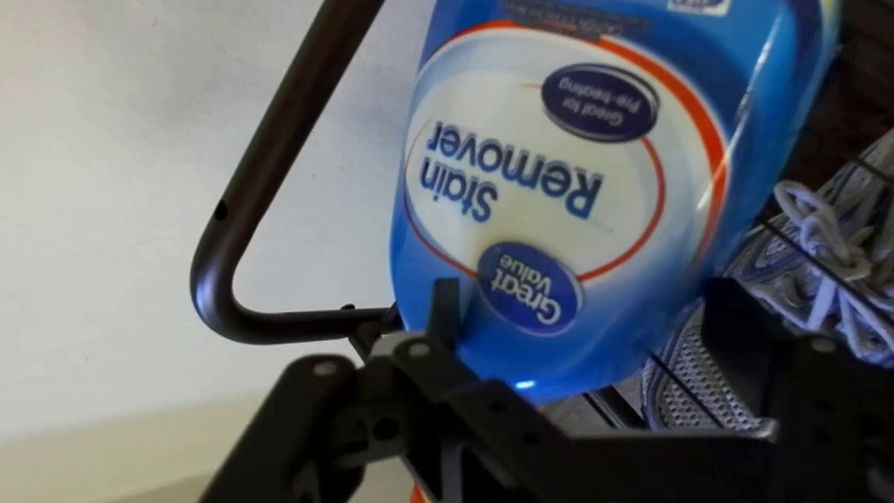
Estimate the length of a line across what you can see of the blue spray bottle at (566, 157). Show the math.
Physical size ~ 10.1 cm
Edge pixels: (407, 130), (768, 193)
Size in the image = sqrt((768 - 407)**2 + (193 - 130)**2) = 366 px
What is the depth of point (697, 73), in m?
0.128
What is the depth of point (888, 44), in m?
0.332
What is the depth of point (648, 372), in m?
0.328
